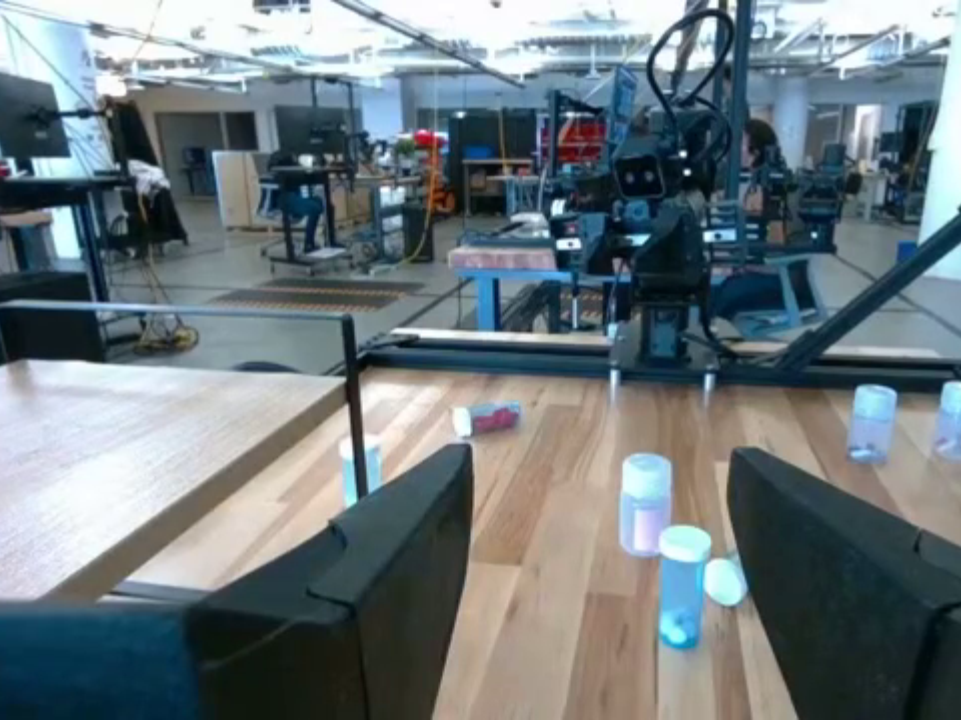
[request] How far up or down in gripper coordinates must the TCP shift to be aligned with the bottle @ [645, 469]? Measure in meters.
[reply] down 0.150 m
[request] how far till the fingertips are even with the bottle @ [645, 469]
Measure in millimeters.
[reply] 274 mm
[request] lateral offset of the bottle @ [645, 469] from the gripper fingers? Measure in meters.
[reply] right 0.047 m
